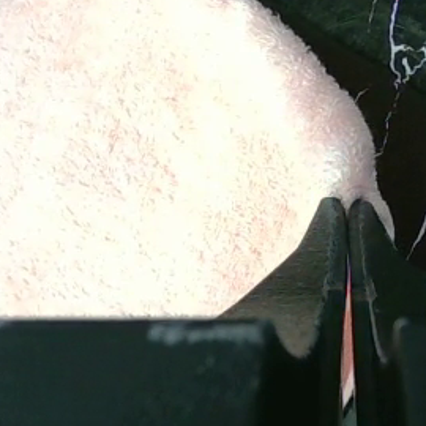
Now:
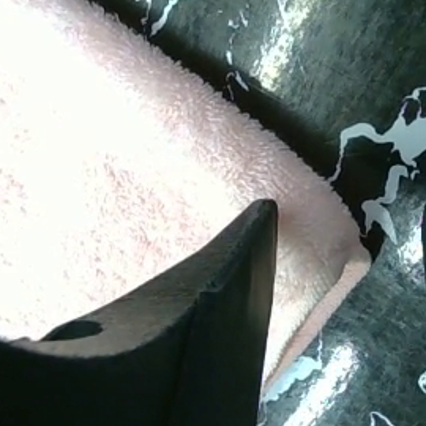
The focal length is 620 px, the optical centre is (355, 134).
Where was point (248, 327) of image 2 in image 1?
on the gripper
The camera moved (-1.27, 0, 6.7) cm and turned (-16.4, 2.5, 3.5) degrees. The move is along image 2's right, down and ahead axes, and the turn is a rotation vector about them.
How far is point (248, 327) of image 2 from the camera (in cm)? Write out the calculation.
Match in image 1: it moves with the camera, so can't triangulate
Estimated depth ≈ 11.0 cm
